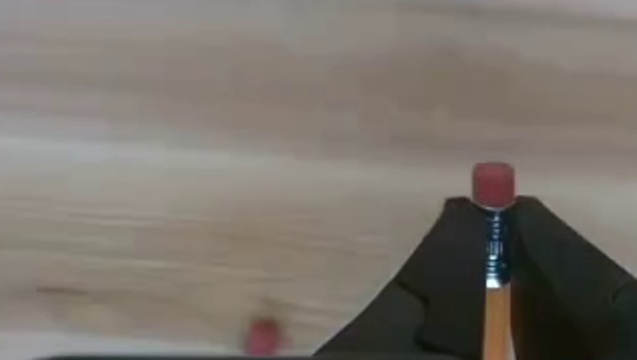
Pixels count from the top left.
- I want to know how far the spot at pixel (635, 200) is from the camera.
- 13 cm
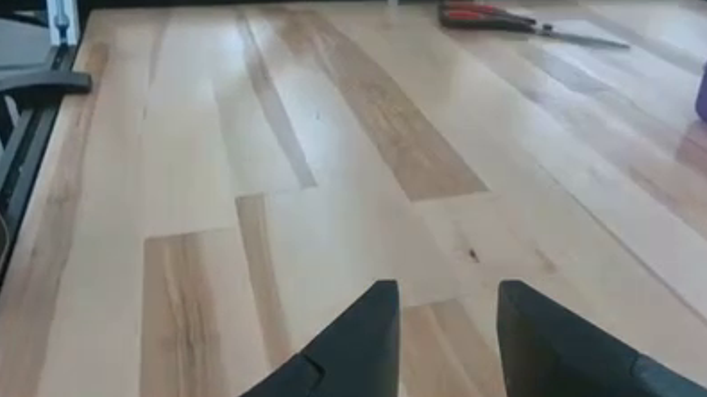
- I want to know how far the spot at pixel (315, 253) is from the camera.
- 27 cm
